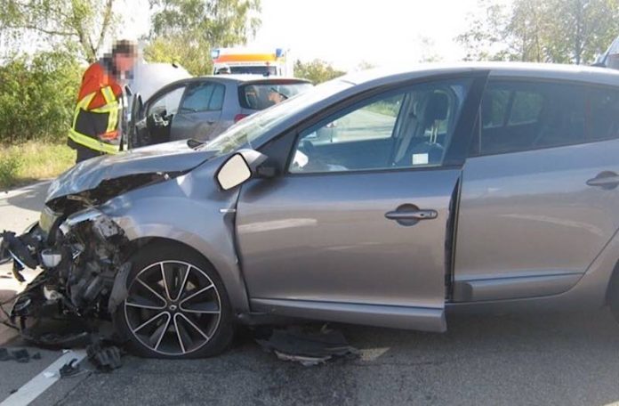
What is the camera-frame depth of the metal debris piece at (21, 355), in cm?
351.4
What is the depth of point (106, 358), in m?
3.41
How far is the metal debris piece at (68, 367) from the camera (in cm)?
332.6
